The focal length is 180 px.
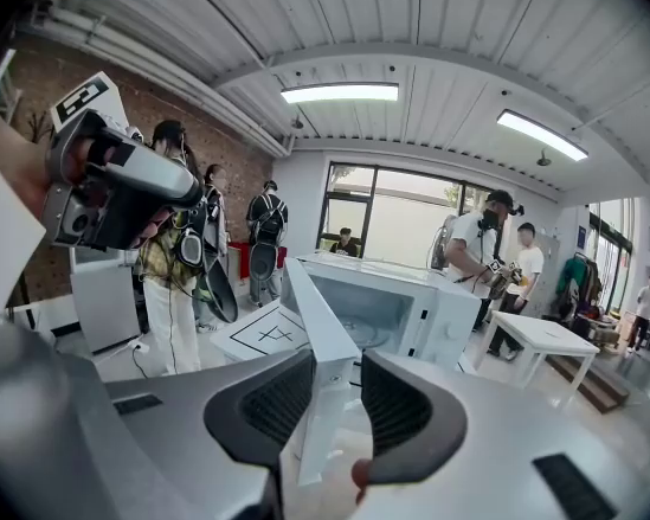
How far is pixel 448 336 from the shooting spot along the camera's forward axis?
1.082ft

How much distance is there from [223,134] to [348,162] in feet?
7.609

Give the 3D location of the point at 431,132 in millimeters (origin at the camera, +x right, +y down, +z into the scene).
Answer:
(1567, -1944, 2092)

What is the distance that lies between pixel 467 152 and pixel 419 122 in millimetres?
1083

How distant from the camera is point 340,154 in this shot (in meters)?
3.142

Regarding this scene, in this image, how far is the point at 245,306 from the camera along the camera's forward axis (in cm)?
235.6

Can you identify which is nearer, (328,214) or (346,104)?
(346,104)

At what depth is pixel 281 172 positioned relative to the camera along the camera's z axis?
3532mm

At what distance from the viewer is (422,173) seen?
2.976 m

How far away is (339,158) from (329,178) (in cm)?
45.2

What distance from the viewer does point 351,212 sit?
3.491 metres

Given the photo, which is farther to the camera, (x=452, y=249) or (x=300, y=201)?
(x=300, y=201)

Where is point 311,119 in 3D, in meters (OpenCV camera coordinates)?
(-0.242, -2.288, 2.485)

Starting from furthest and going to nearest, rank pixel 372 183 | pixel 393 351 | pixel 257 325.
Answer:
pixel 372 183, pixel 257 325, pixel 393 351

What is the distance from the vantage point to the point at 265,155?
10.581 feet

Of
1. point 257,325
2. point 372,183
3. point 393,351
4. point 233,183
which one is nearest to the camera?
point 393,351

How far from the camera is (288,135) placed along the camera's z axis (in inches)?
122.78

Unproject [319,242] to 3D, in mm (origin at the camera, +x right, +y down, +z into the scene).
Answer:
(-124, -369, 3687)

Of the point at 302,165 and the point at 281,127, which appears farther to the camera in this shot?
the point at 302,165

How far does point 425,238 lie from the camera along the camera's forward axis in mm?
3120

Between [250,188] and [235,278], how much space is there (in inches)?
67.72

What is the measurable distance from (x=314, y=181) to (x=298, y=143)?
0.848 meters

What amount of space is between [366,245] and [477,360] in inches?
104.37
